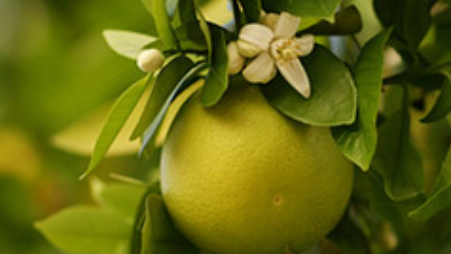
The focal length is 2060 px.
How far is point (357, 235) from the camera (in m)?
0.92
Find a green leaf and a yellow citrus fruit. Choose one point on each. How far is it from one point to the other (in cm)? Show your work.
Green leaf: pixel (368, 103), depth ≈ 83.9 cm
Yellow citrus fruit: pixel (252, 179), depth ≈ 82.9 cm
Gap across the image ≈ 5.6 cm
Depth gap = 83.9 − 82.9 = 1.0 cm
Straight-line distance = √(gap across the image² + depth gap²) = √(5.6² + 1.0²) = 5.7 cm
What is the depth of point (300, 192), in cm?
83.7
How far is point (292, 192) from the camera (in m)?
0.83
